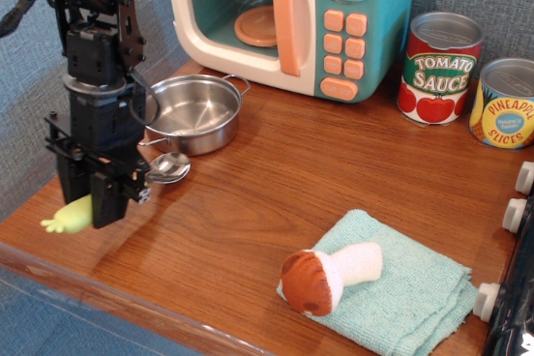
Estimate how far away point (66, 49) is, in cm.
39.2
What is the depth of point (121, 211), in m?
0.457
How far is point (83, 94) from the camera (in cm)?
38.7
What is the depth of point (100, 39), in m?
0.375
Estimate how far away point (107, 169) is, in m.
0.423
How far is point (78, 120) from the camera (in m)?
0.411
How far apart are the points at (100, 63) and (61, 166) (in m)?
0.096
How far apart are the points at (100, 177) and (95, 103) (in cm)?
5.3
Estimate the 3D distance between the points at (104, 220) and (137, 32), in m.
0.138
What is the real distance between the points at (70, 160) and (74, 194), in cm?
3.2
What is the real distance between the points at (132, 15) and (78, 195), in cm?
15.1
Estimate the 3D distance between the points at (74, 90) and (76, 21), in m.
0.049
